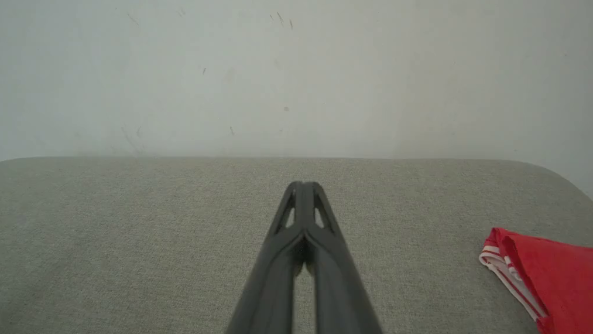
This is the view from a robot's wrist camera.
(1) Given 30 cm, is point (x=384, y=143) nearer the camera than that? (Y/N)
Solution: N
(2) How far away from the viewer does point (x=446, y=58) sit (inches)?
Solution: 18.3 in
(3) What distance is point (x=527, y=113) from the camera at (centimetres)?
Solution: 48.9 cm
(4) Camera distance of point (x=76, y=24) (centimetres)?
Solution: 55.6 cm
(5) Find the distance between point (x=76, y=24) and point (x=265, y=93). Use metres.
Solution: 0.397 m
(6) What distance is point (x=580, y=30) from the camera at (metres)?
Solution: 0.404 m
